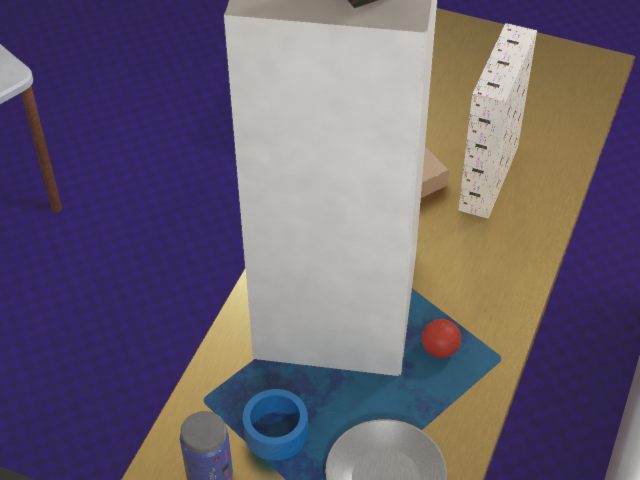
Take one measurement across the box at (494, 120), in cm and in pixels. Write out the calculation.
True size ≈ 33.8 cm
Edges: (479, 215), (510, 25)
Apparent size = √((510 - 479)² + (215 - 25)²) = 193 px
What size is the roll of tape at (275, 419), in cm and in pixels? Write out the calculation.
True size ≈ 10.9 cm
Edges: (275, 389), (275, 460)
Apparent size = 460 - 389 = 71 px
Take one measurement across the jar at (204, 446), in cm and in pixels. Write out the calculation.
True size ≈ 7.0 cm
Edges: (181, 449), (229, 443)
Apparent size = √((229 - 181)² + (449 - 443)²) = 48 px
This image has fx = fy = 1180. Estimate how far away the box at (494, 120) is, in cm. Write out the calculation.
Distance from the camera = focal length × true size / apparent size = 1180 × 33.8 / 193 = 206.7 cm
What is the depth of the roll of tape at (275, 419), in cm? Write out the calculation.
Distance from the camera = focal length × true size / apparent size = 1180 × 10.9 / 71 = 181.2 cm
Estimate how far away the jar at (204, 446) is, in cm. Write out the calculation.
Distance from the camera = focal length × true size / apparent size = 1180 × 7.0 / 48 = 172.1 cm
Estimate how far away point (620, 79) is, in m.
2.378
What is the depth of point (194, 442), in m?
1.681
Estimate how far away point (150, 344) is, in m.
2.848
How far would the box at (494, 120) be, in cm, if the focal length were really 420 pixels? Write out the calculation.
Distance from the camera = focal length × true size / apparent size = 420 × 33.8 / 193 = 73.6 cm
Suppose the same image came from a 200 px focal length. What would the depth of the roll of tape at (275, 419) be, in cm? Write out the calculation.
Distance from the camera = focal length × true size / apparent size = 200 × 10.9 / 71 = 30.7 cm
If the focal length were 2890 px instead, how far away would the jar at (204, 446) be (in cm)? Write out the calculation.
Distance from the camera = focal length × true size / apparent size = 2890 × 7.0 / 48 = 421.5 cm
